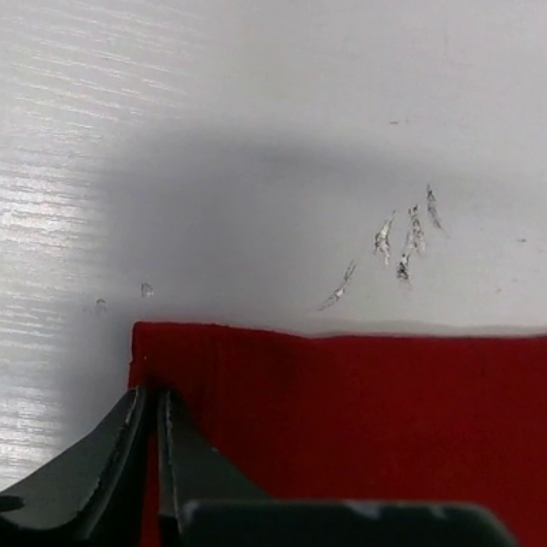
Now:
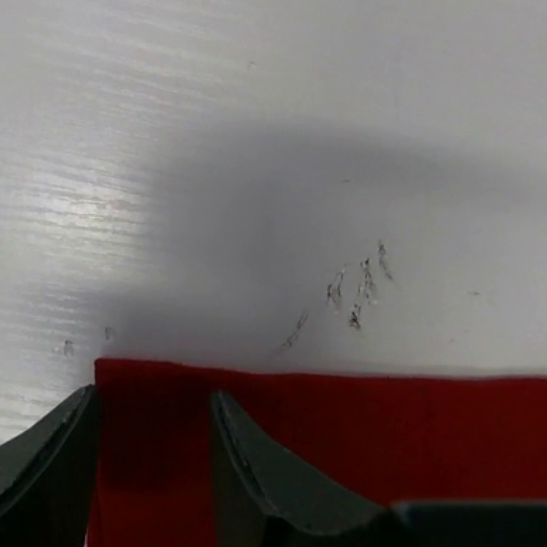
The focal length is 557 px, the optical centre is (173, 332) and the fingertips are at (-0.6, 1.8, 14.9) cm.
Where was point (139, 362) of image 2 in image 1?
[181, 325]
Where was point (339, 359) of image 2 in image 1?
[388, 313]
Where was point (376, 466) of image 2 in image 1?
[426, 428]
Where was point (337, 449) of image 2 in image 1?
[387, 411]
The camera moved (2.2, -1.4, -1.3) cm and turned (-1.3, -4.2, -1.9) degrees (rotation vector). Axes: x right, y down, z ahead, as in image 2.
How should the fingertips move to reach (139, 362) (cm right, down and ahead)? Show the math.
Match in image 1: (181, 325)
Lens distortion: small
Corrected for the turn = (181, 325) rotated by (1.3, 4.2, 1.9) degrees = (222, 313)
Shift in x = 222 - 139 = 83 px
Pixels from centre = 222 - 173 = 49 px
Depth = (focal length * move right - pixels from centre * move ahead) / shift = (557 * 2.2 - 49 * (-1.3)) / 83 = (1225.4 - (-63.7)) / 83 = 1289.1 / 83 = 15.5 cm
Right of the camera = (x - centre x) * depth / focal length = (139 - 173) * 15.5 / 557 = -0.9 cm
Down from the camera = (y - centre y) * depth / focal length = (362 - 332) * 15.5 / 557 = 0.8 cm
Offset = (right, down, depth) - fingertips = (-0.9, 0.8, 15.5) - (-0.6, 1.8, 14.9) = (-0.3, -1.0, 0.6) cm
Between the fingers? maybe
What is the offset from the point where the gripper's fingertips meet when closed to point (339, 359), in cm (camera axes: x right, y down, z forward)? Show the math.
Match in image 1: (388, 313)
Lens distortion: small
Corrected for the turn = (388, 313) rotated by (1.3, 4.2, 1.9) degrees = (437, 308)
Shift in x = 437 - 339 = 98 px
Pixels from centre = 437 - 173 = 264 px
Depth = (focal length * move right - pixels from centre * move ahead) / shift = (557 * 2.2 - 264 * (-1.3)) / 98 = (1225.4 - (-343.2)) / 98 = 1568.6 / 98 = 16.0 cm
Right of the camera = (x - centre x) * depth / focal length = (339 - 173) * 16.0 / 557 = 4.8 cm
Down from the camera = (y - centre y) * depth / focal length = (359 - 332) * 16.0 / 557 = 0.8 cm
Offset = (right, down, depth) - fingertips = (4.8, 0.8, 16.0) - (-0.6, 1.8, 14.9) = (5.4, -1.0, 1.1) cm
Between the fingers? no
